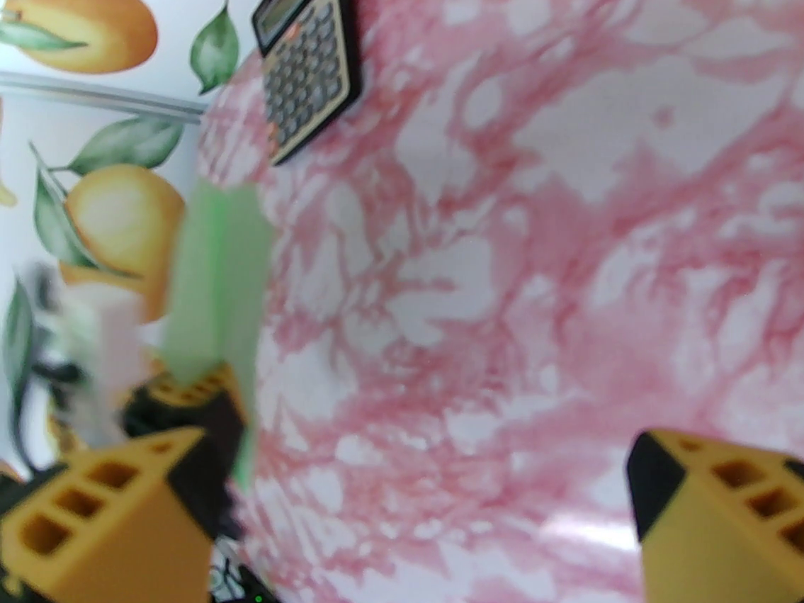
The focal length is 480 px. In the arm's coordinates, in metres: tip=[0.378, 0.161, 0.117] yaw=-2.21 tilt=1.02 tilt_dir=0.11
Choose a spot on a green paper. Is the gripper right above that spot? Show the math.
Green paper: pixel (222, 260)
Where the gripper would land: (648, 401)
Error right in the image ≈ -0.194 m
Error up in the image ≈ 0.070 m
Image right, in the arm's axes = (cos(yaw), sin(yaw)) = (cos(-2.21), sin(-2.21)) = (-0.597, -0.803)
Image up, in the arm's axes = (-sin(yaw), cos(yaw)) = (0.803, -0.597)
Move = error right * image right + error up * image up = -0.194 * (-0.597, -0.803) + 0.070 * (0.803, -0.597) = (0.172, 0.114) m
Goal = tip + move = (0.378, 0.161) + (0.172, 0.114) = (0.550, 0.275) m
Distance to move = sqrt(0.172^2 + 0.114^2) = 0.206 m
Lined up (within 0.02 m)? 0.206 >= 0.02, so no
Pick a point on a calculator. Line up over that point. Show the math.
Calculator: pixel (303, 23)
Where the gripper would land: (648, 401)
Error right in the image ≈ -0.248 m
Error up in the image ≈ 0.294 m
Image right, in the arm's axes = (cos(yaw), sin(yaw)) = (cos(-2.21), sin(-2.21)) = (-0.597, -0.803)
Image up, in the arm's axes = (-sin(yaw), cos(yaw)) = (0.803, -0.597)
Move = error right * image right + error up * image up = -0.248 * (-0.597, -0.803) + 0.294 * (0.803, -0.597) = (0.384, 0.024) m
Goal = tip + move = (0.378, 0.161) + (0.384, 0.024) = (0.762, 0.185) m
Distance to move = sqrt(0.384^2 + 0.024^2) = 0.385 m
Lined up already (within 0.02 m)? 0.385 >= 0.02, so no
